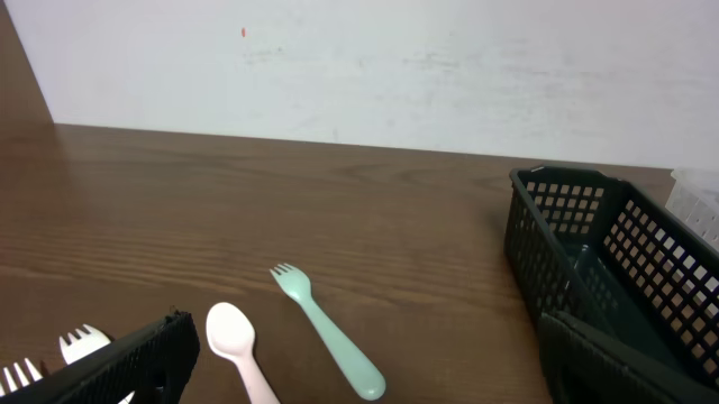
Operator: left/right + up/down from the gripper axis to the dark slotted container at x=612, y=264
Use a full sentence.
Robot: The in-plane displacement from the gripper axis to the dark slotted container at x=612, y=264 amounts to 253 millimetres right and 145 millimetres down.
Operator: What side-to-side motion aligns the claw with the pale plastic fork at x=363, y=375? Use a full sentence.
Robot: Laterally, the pale plastic fork at x=363, y=375 lies away from the gripper tips by 1 millimetre right.
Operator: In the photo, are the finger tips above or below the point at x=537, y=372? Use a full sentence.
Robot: The finger tips appear above the point at x=537, y=372 in the photo.
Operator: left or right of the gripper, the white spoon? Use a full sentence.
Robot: Compared with the jaws, the white spoon is off to the left.
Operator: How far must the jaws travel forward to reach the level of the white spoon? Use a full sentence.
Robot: Moving straight along its axis, the tool tip reaches the level of the white spoon after 136 millimetres.
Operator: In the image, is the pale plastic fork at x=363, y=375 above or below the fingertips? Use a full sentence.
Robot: The pale plastic fork at x=363, y=375 appears below the fingertips in the image.
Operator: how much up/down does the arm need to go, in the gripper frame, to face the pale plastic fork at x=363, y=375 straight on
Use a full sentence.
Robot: Relative to where the jaws point in the wrist view, the pale plastic fork at x=363, y=375 is 151 millimetres down.
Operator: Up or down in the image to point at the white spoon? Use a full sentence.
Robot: Going by the hand-eye camera, the hand must shift toward the white spoon down.
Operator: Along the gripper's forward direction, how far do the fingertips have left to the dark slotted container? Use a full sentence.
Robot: The forward offset of the dark slotted container from the gripper's fingertips along the tool axis is 231 millimetres.
